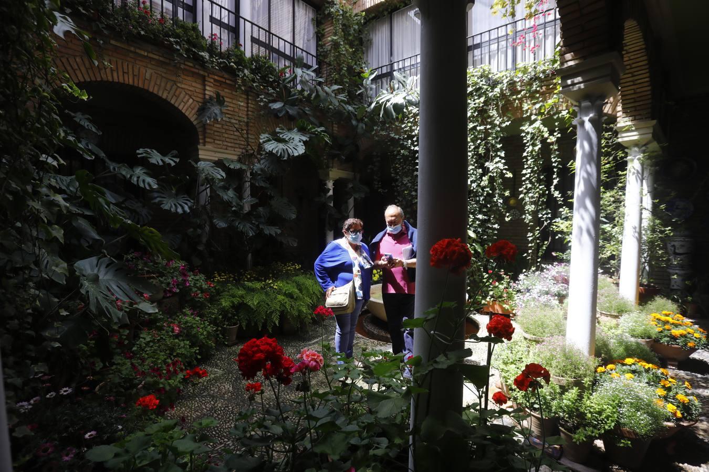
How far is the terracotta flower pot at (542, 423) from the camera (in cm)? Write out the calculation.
Endpoints: (530, 424), (558, 424)
Physical span ≈ 20.0 cm
Span in the image = 558 − 530 = 28 px
Focal length ≈ 360 px
Distance from the camera = focal length × physical span / span in the image = 360 × 20.0 / 28 = 257.1 cm
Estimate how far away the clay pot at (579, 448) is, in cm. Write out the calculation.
Endpoints: (559, 430), (593, 443)
Physical span ≈ 23.9 cm
Span in the image = √((593 − 559)² + (443 − 430)²) = 36 px
Distance from the camera = focal length × physical span / span in the image = 360 × 23.9 / 36 = 239.0 cm
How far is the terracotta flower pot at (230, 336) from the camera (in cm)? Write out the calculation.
Endpoints: (231, 325), (231, 345)
Physical span ≈ 26.9 cm
Span in the image = 345 − 325 = 20 px
Distance from the camera = focal length × physical span / span in the image = 360 × 26.9 / 20 = 484.2 cm
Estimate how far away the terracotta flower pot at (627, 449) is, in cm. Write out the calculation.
Endpoints: (602, 439), (645, 456)
Physical span ≈ 30.1 cm
Span in the image = √((645 − 602)² + (456 − 439)²) = 46 px
Distance from the camera = focal length × physical span / span in the image = 360 × 30.1 / 46 = 235.6 cm
